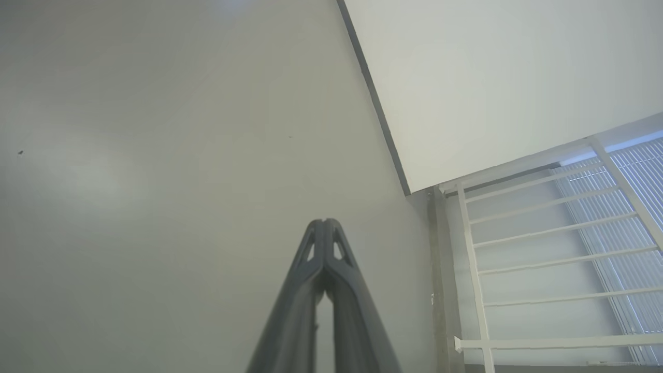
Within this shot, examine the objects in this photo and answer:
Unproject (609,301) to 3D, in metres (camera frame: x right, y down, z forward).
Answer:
(1.069, 0.459, 0.899)

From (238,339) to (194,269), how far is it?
171mm

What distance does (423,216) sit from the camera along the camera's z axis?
4.986 ft

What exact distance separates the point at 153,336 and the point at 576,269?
1453 millimetres

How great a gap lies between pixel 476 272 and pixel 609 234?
1.822 ft

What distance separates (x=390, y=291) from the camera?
38.41 inches

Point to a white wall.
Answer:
(492, 78)

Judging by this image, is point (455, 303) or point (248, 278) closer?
point (248, 278)

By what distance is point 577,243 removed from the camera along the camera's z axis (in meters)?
1.053

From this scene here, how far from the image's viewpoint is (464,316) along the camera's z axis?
1196 millimetres

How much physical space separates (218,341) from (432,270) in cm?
112.6

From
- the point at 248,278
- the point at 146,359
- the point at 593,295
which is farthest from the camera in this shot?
the point at 593,295

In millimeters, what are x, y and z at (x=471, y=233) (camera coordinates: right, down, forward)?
(757, 285, 1356)

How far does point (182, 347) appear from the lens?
426mm

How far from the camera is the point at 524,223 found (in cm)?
121.7

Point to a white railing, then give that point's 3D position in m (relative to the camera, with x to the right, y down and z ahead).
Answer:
(544, 259), at (0.959, 0.350, 1.101)

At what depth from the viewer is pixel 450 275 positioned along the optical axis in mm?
1290

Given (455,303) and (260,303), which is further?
(455,303)

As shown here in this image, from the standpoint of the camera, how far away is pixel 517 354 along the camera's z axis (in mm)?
998
